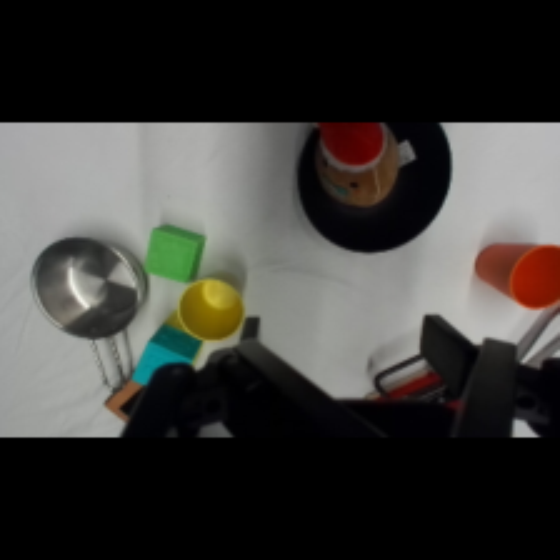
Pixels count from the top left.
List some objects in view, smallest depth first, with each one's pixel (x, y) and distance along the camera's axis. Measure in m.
gingerbread plush toy: [358, 163]; 0.300 m
teal block: [168, 346]; 0.363 m
green block: [173, 253]; 0.381 m
black bowl: [418, 196]; 0.390 m
orange cup: [528, 276]; 0.413 m
metal pan: [91, 291]; 0.432 m
yellow cup: [211, 311]; 0.438 m
brown block: [121, 403]; 0.444 m
metal tongs: [543, 321]; 0.465 m

